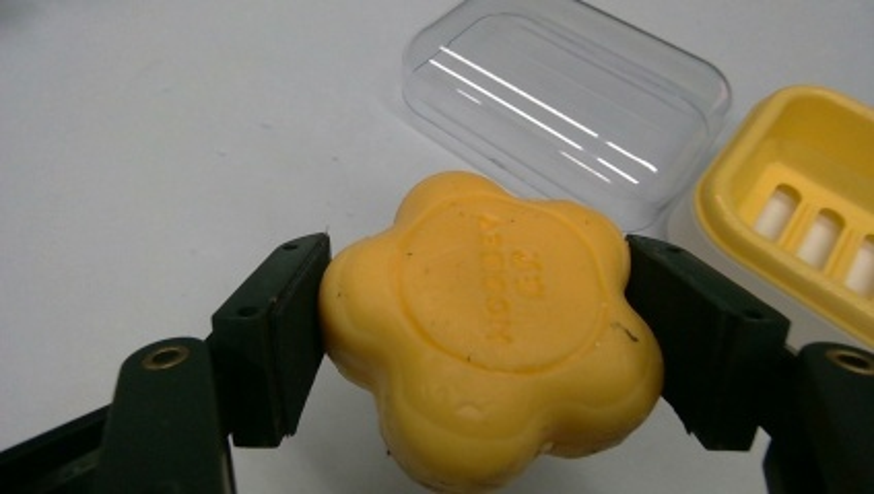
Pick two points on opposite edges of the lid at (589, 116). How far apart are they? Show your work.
Actual size ≈ 14.8 cm
Endpoints: (419, 34), (695, 167)
Size in pixels = √((695 - 419)² + (167 - 34)²) = 306 px
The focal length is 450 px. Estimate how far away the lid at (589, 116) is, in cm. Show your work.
Depth = focal length × actual size / size in pixels = 450 × 14.8 / 306 = 21.8 cm
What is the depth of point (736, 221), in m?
0.138
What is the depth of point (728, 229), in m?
0.139
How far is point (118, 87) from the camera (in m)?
0.203
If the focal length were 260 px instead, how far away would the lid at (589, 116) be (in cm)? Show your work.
Depth = focal length × actual size / size in pixels = 260 × 14.8 / 306 = 12.6 cm
